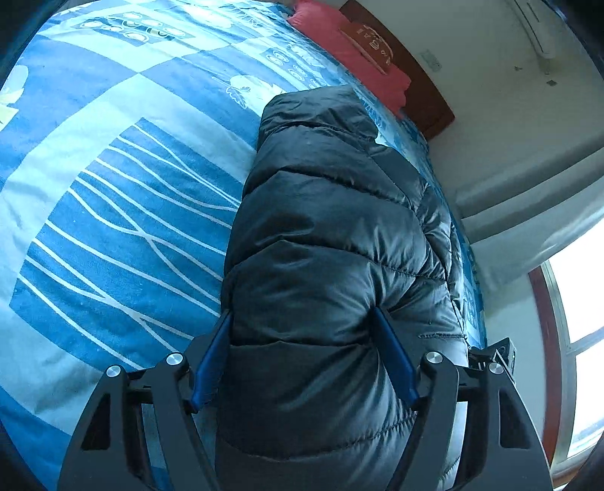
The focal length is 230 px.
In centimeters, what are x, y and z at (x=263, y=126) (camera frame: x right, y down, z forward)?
(-3.5, -11.0, 17.7)

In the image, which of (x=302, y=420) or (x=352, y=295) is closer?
(x=302, y=420)

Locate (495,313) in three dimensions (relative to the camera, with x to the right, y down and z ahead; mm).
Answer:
(764, 240, 663)

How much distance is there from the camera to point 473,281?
729mm

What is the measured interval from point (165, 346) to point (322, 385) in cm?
7.5

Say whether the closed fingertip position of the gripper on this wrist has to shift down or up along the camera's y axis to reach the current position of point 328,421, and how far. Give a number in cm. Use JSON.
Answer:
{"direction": "down", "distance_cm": 3.7}

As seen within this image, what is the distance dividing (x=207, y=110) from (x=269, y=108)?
0.060 m

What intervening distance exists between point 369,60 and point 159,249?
126.7 cm

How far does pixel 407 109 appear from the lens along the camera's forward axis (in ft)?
4.174

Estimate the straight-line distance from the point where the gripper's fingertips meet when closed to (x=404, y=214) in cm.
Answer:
8.6

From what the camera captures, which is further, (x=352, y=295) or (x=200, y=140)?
(x=200, y=140)

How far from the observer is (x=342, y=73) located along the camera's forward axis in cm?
66.5

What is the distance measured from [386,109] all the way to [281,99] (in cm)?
101.1

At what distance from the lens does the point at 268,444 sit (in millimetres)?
74

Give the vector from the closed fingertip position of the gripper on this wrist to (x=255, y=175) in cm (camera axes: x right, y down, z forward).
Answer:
(-3.1, -8.5, 1.0)

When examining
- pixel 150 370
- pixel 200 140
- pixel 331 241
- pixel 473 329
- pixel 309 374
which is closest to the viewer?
pixel 150 370

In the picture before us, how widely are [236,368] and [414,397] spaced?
76mm

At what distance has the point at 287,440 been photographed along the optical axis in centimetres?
7.5

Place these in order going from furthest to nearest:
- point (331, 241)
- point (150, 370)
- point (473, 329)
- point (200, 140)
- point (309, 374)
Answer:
point (473, 329), point (200, 140), point (331, 241), point (309, 374), point (150, 370)

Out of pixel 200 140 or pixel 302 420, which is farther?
pixel 200 140

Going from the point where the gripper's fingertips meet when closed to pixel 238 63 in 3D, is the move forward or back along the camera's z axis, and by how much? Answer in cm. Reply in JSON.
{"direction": "forward", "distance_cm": 9.2}

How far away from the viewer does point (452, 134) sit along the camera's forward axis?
1.248m

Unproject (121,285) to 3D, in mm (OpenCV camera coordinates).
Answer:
(-84, 15, 82)

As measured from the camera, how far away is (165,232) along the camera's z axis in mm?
107

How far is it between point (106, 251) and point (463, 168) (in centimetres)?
149.4

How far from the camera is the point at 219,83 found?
0.584 ft

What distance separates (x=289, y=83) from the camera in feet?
0.963
